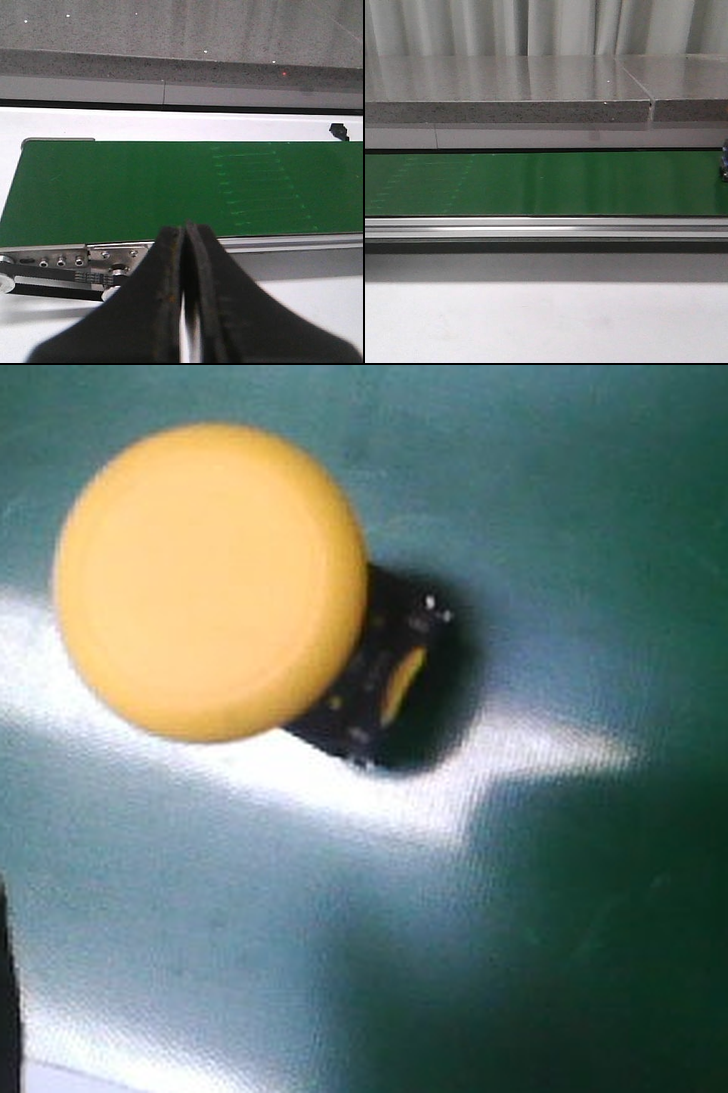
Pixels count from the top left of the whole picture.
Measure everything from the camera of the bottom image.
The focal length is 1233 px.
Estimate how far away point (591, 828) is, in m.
0.206
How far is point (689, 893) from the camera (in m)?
0.203
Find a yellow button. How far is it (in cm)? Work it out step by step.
Pixel: (207, 580)
Opposite edges: (211, 423), (211, 742)
Size in pixels = 742 - 423 = 319 px
True size ~ 3.8 cm
Distance from the camera = focal length * true size / size in pixels = 1233 * 3.8 / 319 = 14.7 cm
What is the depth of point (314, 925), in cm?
21.0
